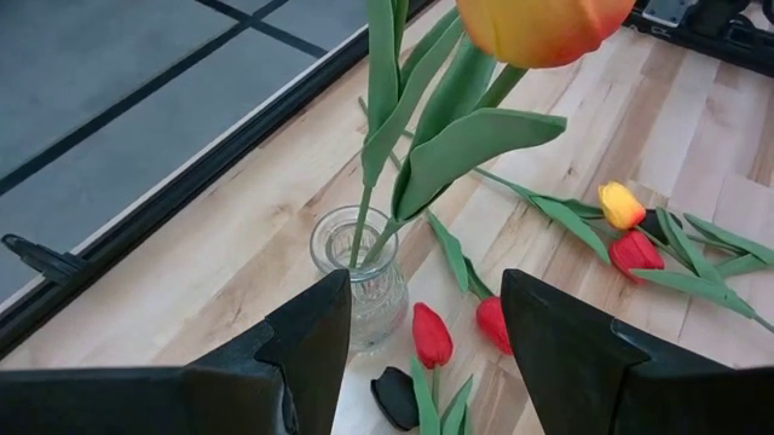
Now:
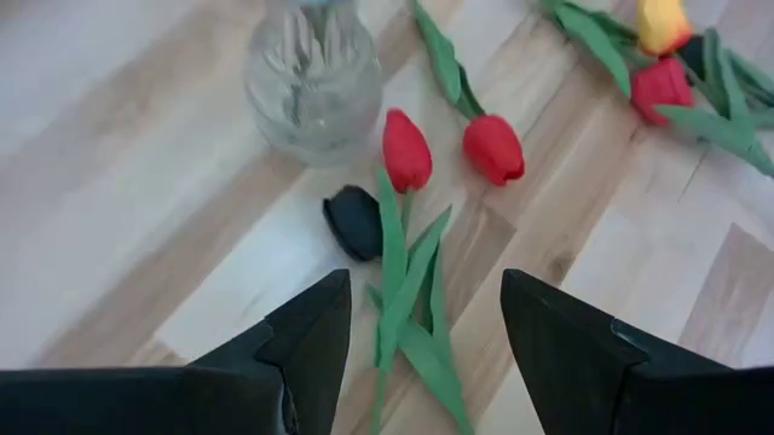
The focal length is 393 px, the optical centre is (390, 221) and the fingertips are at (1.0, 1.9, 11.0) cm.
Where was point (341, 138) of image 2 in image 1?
[381, 331]
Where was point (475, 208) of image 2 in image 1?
[494, 373]
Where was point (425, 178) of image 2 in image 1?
[447, 356]
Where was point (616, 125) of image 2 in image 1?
[605, 284]
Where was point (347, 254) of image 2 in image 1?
[392, 426]
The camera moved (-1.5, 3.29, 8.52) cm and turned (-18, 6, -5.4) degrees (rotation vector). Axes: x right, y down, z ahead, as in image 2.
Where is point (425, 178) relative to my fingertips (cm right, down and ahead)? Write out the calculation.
Match in image 1: (447, 356)
Lens distortion: small
Without the rotation = (447, 356) rotated by (18, -6, 5.4) degrees = (397, 230)
Shift in y = 230 − 178 = 52 px
Pixels from centre = 230 − 221 = 9 px
Depth = (focal length × move down − pixels from centre × move ahead) ÷ shift = (393 × 3.29 − 9 × 8.52) ÷ 52 = (1292.97 − 76.68) ÷ 52 = 1216.29 ÷ 52 = 23.4 cm
Right of the camera = (x − centre x) × depth ÷ focal length = (425 − 390) × 23.4 ÷ 393 = 2.1 cm
Down from the camera = (y − centre y) × depth ÷ focal length = (178 − 221) × 23.4 ÷ 393 = -2.6 cm
From the fingertips = (right, down, depth) − fingertips = (2.1, -2.6, 23.4) − (1.0, 1.9, 11.0) = (1.1, -4.5, 12.4) cm
Would closing now pinch that exact spot? no
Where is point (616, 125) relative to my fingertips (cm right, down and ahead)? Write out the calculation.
Match in image 1: (605, 284)
Lens distortion: small
Without the rotation = (605, 284) rotated by (18, -6, 5.4) degrees = (552, 177)
Shift in x = 552 − 616 = -64 px
Pixels from centre = 552 − 390 = 162 px
Depth = (focal length × move right − pixels from centre × move ahead) ÷ shift = (393 × (-1.5) − 162 × 8.52) ÷ (-64) = (-589.5 − 1380.24) ÷ (-64) = -1969.74 ÷ (-64) = 30.8 cm
Right of the camera = (x − centre x) × depth ÷ focal length = (616 − 390) × 30.8 ÷ 393 = 17.7 cm
Down from the camera = (y − centre y) × depth ÷ focal length = (125 − 221) × 30.8 ÷ 393 = -7.5 cm
From the fingertips = (right, down, depth) − fingertips = (17.7, -7.5, 30.8) − (1.0, 1.9, 11.0) = (16.7, -9.4, 19.8) cm
Would closing now pinch that exact spot? no
